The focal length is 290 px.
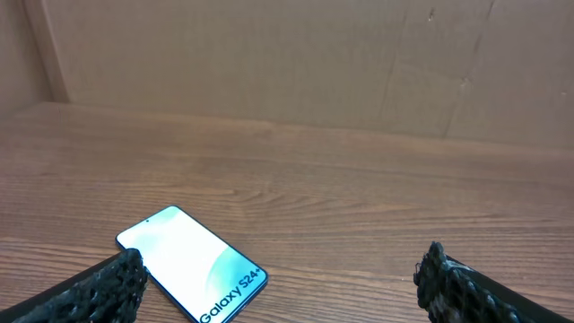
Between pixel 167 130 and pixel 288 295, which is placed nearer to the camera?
pixel 288 295

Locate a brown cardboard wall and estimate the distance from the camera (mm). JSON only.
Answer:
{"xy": [268, 62], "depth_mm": 562}

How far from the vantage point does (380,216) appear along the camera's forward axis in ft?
1.230

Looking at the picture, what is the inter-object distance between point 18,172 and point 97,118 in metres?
0.195

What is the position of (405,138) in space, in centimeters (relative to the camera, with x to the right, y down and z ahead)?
(23.8, -4.7, 58.7)

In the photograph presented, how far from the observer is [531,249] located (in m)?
0.342

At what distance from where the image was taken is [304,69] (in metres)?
0.565

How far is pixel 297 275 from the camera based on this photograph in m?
0.290

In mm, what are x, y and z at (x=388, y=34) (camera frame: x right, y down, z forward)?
(183, -231, 525)

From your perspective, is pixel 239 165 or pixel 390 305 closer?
pixel 390 305

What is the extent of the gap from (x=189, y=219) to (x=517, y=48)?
0.628m

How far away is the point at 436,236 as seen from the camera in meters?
0.349

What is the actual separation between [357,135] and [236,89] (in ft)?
0.857

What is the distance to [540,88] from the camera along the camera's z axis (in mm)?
558

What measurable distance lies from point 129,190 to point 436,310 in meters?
0.392

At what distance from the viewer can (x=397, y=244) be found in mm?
335

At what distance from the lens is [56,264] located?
280 mm

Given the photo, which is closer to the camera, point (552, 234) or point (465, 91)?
point (552, 234)
